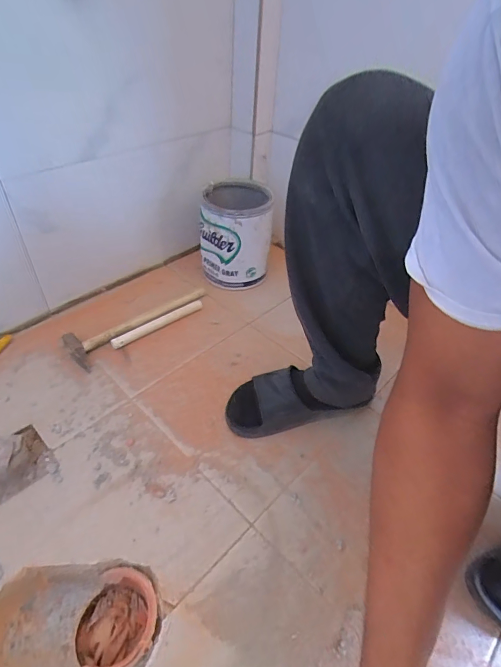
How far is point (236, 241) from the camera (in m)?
0.830
